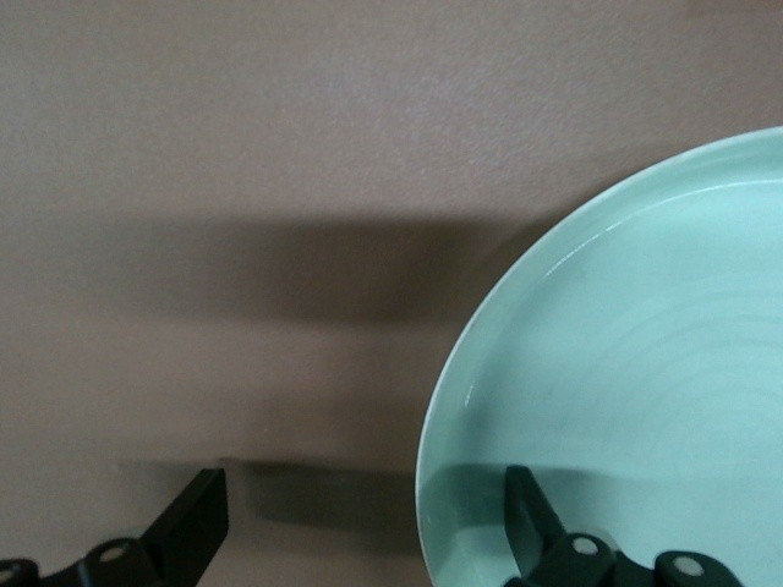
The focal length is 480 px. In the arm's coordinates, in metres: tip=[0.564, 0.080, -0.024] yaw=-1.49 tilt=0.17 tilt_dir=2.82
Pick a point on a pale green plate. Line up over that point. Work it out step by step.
Pale green plate: at (616, 367)
Spot straight below the gripper: (365, 477)
Gap right in the image ≈ 0.073 m
Gap up in the image ≈ 0.048 m
Image right, in the arm's axes = (cos(yaw), sin(yaw)) = (cos(-1.49), sin(-1.49)) = (0.081, -0.997)
Image up, in the arm's axes = (-sin(yaw), cos(yaw)) = (0.997, 0.081)
Move = gap right · image right + gap up · image up = 0.073 · (0.081, -0.997) + 0.048 · (0.997, 0.081) = (0.054, -0.069) m
New position = tip + move = (0.564, 0.080) + (0.054, -0.069) = (0.618, 0.011) m
Length of the move = √(0.054² + (-0.069)²) = 0.088 m
Lined up to begin with (within 0.02 m)? 0.088 ≥ 0.02, so no
